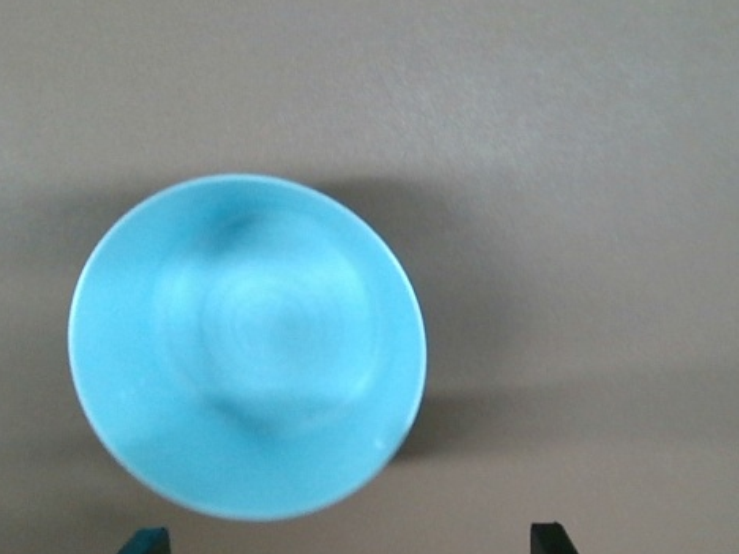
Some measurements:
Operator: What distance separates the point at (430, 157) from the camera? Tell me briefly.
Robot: About 23.5 centimetres.
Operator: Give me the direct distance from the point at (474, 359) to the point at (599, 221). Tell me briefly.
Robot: About 7.3 centimetres.
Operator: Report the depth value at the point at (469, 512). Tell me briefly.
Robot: It's 25.6 centimetres away.
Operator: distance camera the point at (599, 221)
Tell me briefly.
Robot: About 23.7 centimetres.
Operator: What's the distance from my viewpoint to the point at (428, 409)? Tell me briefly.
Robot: 25.3 centimetres, roughly.
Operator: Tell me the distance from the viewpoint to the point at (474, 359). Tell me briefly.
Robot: Its depth is about 24.7 centimetres.
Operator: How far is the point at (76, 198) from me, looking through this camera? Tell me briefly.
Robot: Its depth is about 24.1 centimetres.
